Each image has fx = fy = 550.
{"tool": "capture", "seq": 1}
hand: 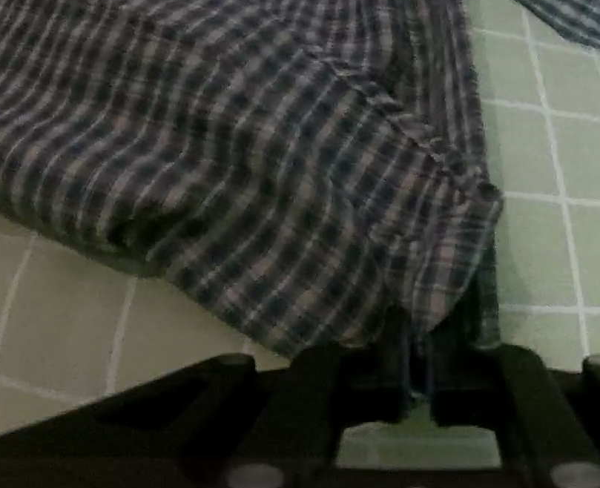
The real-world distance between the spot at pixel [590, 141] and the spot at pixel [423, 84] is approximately 8cm.
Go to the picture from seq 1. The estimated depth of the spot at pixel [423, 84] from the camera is 20cm.
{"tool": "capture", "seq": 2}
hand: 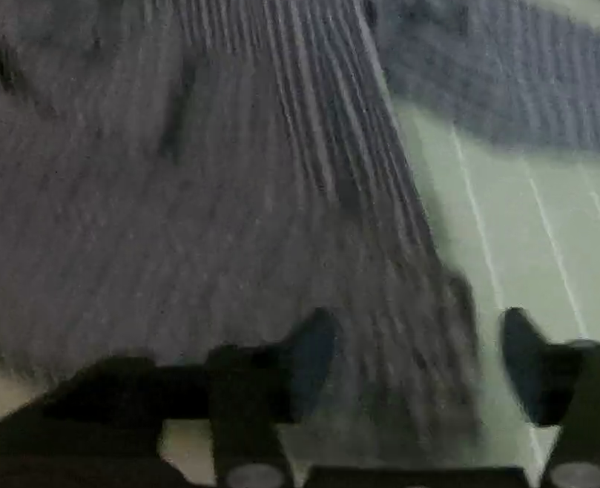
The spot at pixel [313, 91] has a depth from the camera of 29cm.
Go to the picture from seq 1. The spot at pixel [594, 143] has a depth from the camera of 21cm.
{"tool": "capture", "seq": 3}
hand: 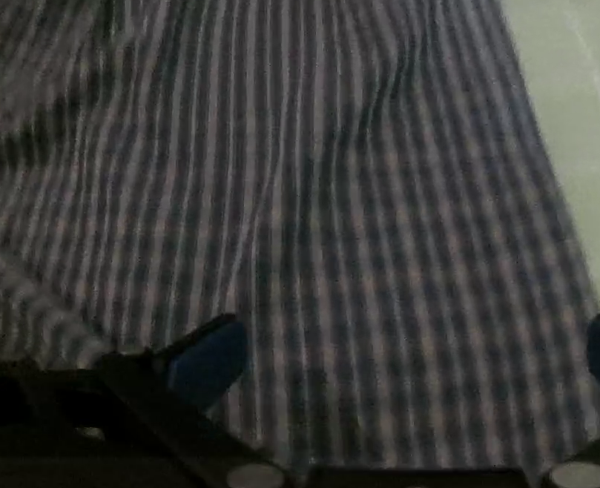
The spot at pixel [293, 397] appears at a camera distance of 17cm.
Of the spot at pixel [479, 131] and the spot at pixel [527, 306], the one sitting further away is the spot at pixel [479, 131].
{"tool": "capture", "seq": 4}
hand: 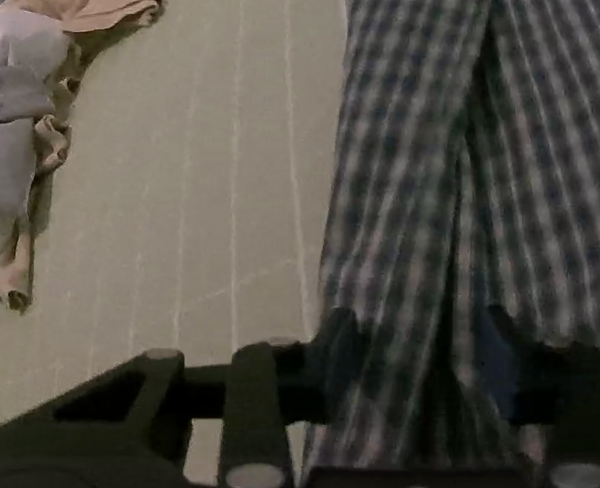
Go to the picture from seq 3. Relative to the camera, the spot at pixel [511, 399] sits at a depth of 16cm.
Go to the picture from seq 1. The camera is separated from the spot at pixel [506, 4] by 24cm.
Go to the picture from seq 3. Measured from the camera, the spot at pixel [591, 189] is 20cm away.
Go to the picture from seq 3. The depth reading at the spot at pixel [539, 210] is 19cm.
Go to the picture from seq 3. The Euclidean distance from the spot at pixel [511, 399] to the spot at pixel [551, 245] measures 6cm.
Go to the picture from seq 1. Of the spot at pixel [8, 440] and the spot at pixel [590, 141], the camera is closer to the spot at pixel [8, 440].
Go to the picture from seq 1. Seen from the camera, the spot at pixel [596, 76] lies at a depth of 22cm.
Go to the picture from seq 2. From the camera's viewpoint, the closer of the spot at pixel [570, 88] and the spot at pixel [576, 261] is the spot at pixel [576, 261].
